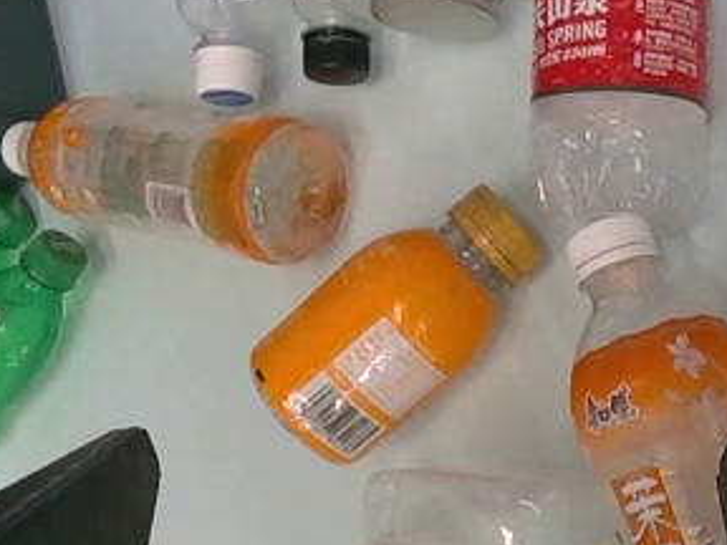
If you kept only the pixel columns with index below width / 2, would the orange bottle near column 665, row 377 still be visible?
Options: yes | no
no
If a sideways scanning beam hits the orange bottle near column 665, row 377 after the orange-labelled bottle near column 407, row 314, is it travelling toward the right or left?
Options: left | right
right
